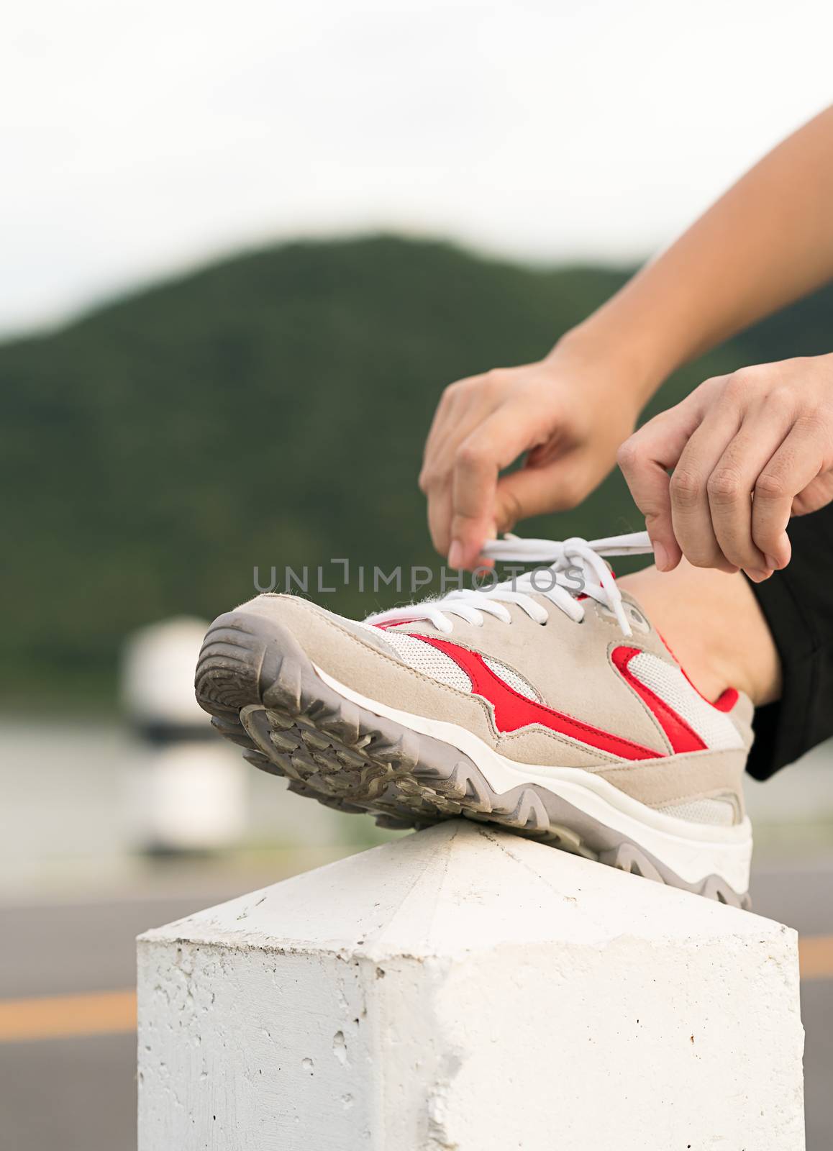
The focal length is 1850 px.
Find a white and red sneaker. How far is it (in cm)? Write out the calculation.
Pixel: (499, 717)
Opposite edges: (205, 653), (739, 768)
Size in the image = sqrt((739 - 205)**2 + (768 - 653)**2) = 546 px
Real size ~ 25.4 cm
Distance = focal length * real size / size in the image = 1850 * 25.4 / 546 = 86.1 cm
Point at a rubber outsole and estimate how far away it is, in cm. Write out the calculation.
Pixel: (383, 754)
Opposite edges: (199, 671), (747, 906)
Size in the image = sqrt((747 - 199)**2 + (906 - 671)**2) = 596 px
Real size ~ 25.7 cm
Distance = focal length * real size / size in the image = 1850 * 25.7 / 596 = 79.8 cm
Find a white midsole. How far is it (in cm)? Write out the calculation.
Pixel: (595, 801)
Opposite edges: (316, 670), (747, 870)
Size in the image = sqrt((747 - 316)**2 + (870 - 670)**2) = 475 px
Real size ~ 22.7 cm
Distance = focal length * real size / size in the image = 1850 * 22.7 / 475 = 88.4 cm
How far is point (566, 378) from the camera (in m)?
1.062
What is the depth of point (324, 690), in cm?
77.1
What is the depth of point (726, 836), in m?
0.922
